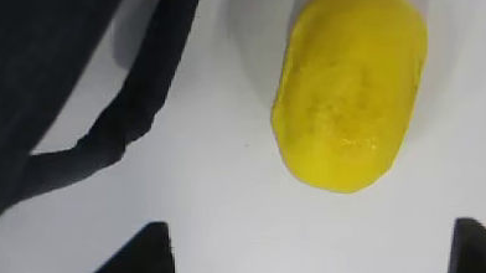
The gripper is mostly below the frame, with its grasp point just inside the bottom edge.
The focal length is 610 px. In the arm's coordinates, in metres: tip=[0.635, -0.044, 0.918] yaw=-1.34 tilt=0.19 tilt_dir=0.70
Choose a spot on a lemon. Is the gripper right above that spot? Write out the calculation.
Lemon: pixel (351, 83)
Going straight down, the gripper lands at: (323, 149)
Gap right in the image: about 0.008 m
Gap up in the image: about 0.022 m
Image right, in the arm's axes = (cos(yaw), sin(yaw)) = (cos(-1.34), sin(-1.34)) = (0.229, -0.973)
Image up, in the arm's axes = (-sin(yaw), cos(yaw)) = (0.973, 0.229)
Move = gap right * image right + gap up * image up = 0.008 * (0.229, -0.973) + 0.022 * (0.973, 0.229) = (0.023, -0.003) m
Goal = tip + move = (0.635, -0.044) + (0.023, -0.003) = (0.658, -0.047) m
Length of the move = sqrt(0.023^2 + (-0.003)^2) = 0.023 m
Lined up (within 0.02 m)? 0.023 >= 0.02, so no
